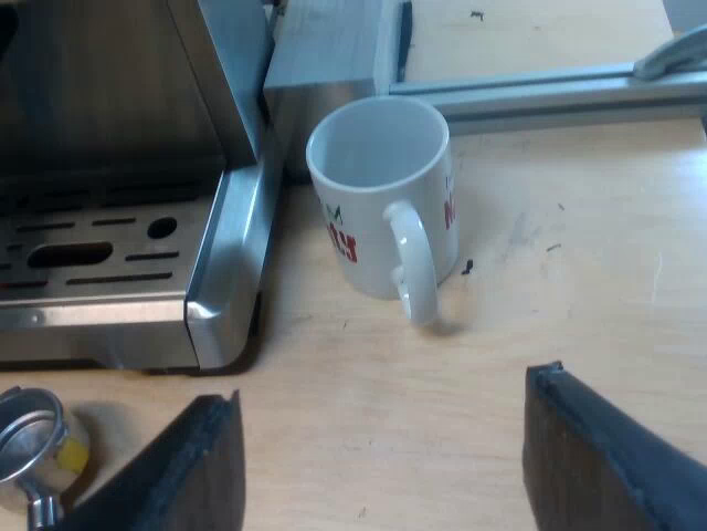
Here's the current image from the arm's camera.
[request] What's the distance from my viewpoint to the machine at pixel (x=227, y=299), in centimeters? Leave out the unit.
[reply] 38.2
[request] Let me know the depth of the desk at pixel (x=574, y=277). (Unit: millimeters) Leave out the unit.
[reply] 414
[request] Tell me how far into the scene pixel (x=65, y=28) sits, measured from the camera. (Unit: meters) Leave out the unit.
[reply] 0.384
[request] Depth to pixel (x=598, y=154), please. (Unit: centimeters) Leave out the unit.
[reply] 48.1
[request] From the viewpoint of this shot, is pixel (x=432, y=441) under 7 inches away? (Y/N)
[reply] N
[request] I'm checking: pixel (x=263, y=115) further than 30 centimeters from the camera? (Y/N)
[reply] Y
